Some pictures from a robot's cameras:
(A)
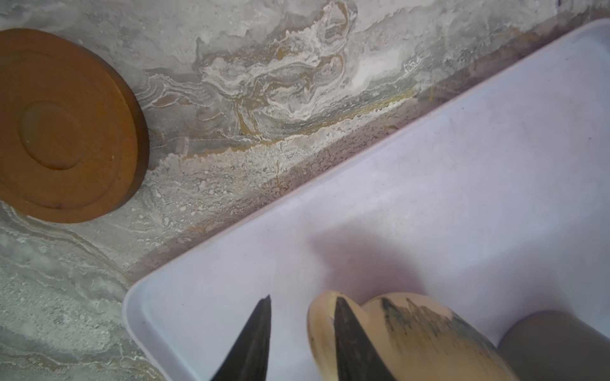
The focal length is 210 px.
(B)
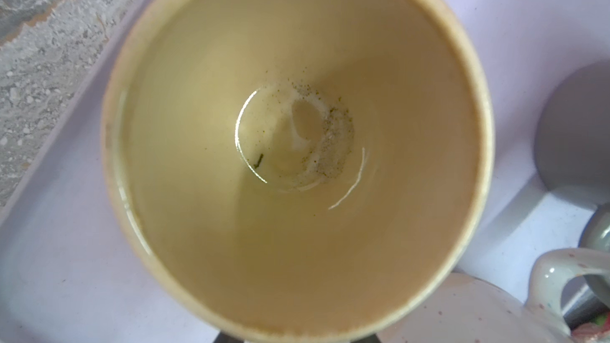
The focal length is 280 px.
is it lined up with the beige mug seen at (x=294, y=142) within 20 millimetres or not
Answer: No
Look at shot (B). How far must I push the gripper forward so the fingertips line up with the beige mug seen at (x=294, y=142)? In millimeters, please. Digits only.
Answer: 60
